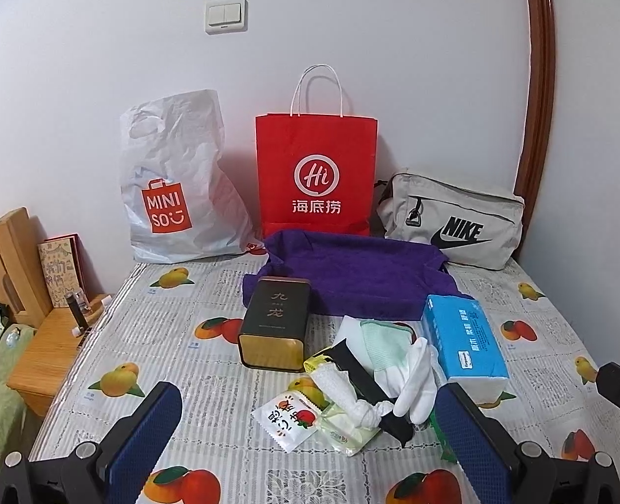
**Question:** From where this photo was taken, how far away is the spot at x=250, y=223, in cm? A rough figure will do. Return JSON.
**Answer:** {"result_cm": 63}

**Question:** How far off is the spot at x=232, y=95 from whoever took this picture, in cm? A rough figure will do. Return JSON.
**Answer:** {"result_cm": 60}

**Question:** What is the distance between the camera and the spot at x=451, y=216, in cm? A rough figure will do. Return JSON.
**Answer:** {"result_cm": 59}

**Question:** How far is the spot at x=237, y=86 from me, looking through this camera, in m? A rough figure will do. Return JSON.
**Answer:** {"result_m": 0.59}

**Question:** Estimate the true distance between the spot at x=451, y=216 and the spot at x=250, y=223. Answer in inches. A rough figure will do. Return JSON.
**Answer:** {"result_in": 17}

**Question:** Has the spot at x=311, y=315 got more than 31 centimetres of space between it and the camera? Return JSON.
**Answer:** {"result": true}

